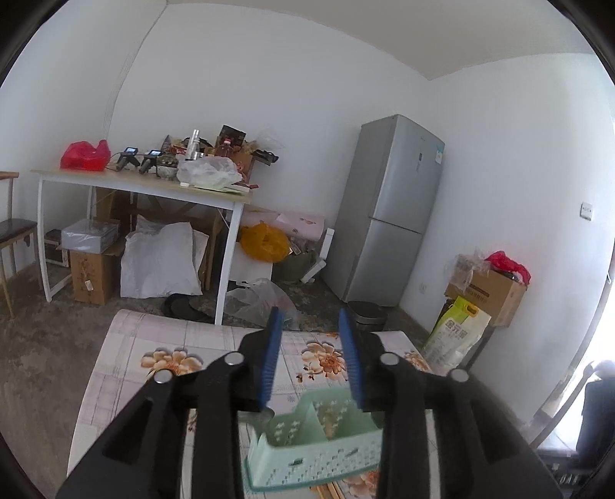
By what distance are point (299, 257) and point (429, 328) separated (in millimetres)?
1237

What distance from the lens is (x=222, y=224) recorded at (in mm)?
1571

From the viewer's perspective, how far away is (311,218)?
2.048 meters

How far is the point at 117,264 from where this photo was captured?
1.020 metres

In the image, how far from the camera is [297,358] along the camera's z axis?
445 millimetres

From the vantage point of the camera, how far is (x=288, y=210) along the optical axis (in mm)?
2071

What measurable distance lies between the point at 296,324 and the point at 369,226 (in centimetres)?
89.2

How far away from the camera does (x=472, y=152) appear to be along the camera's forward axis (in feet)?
4.741

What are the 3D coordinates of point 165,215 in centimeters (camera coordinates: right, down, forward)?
(-103.9, -31.8, 148.2)

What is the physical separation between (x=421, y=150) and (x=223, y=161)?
60.62 inches

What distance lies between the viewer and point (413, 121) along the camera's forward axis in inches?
59.58

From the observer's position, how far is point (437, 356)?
105.9cm

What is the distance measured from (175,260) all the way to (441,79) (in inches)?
118.29

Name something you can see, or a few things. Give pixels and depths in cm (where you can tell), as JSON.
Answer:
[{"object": "basket", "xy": [308, 457], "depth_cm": 14.9}, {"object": "grey fridge", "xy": [392, 215], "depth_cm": 172.3}, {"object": "cluttered white desk", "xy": [154, 188], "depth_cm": 70.0}, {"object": "chair", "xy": [15, 230]}, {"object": "cardboard box", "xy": [488, 296], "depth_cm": 102.4}, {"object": "rice bag", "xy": [457, 334], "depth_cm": 103.3}]

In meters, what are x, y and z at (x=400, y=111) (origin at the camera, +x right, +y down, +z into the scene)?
(0.971, -1.544, 1.997)

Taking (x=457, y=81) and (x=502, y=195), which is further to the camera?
(x=457, y=81)

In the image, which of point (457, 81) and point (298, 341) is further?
point (457, 81)
